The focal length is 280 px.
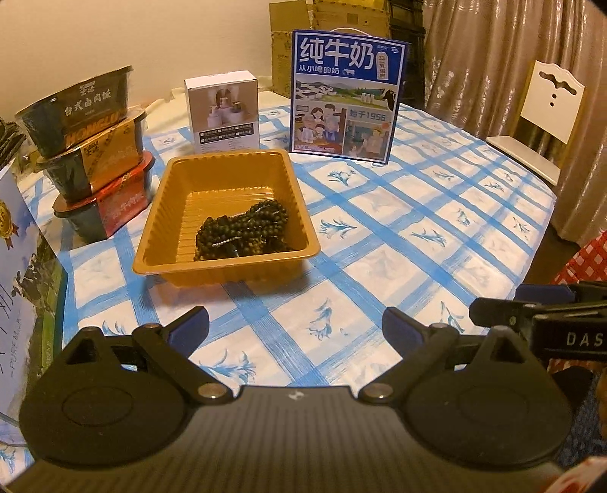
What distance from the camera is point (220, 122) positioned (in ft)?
1.623

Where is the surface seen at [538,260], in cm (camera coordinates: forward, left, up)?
(38.5, -45.6, -3.9)

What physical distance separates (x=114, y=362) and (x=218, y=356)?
0.749 feet

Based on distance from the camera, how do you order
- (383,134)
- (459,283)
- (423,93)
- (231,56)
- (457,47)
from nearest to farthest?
(459,283) → (383,134) → (231,56) → (457,47) → (423,93)

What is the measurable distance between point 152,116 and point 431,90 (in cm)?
179.6

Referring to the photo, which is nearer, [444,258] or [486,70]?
[444,258]

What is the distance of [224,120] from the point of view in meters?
0.495

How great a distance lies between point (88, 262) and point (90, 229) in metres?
0.054

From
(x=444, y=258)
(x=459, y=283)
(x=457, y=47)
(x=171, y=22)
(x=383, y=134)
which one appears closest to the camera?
(x=459, y=283)

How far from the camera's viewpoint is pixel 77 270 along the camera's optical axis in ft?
1.134

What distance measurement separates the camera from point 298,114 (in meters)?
0.559

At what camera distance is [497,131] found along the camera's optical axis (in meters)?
1.321

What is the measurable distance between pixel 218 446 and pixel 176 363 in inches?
1.35

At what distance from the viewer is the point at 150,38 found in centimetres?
84.7

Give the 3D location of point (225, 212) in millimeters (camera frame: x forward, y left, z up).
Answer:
(452, 115, 44)

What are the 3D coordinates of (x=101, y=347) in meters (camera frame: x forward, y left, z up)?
(0.069, 0.061, -0.034)

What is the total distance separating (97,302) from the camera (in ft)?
1.016

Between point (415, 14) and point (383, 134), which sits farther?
point (415, 14)

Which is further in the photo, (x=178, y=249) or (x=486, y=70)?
(x=486, y=70)

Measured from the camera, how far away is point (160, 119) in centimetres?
80.7

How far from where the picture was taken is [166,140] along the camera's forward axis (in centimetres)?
69.9

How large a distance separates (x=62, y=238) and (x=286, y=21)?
97.6 cm

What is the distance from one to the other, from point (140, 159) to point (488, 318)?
512 millimetres
